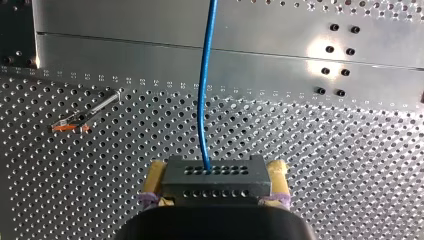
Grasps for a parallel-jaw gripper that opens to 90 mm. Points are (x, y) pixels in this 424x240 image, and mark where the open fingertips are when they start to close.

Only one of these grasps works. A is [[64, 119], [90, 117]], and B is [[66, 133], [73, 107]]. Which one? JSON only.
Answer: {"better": "B", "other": "too_narrow"}

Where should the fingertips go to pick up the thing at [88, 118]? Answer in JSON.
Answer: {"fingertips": [[39, 120], [116, 120]]}

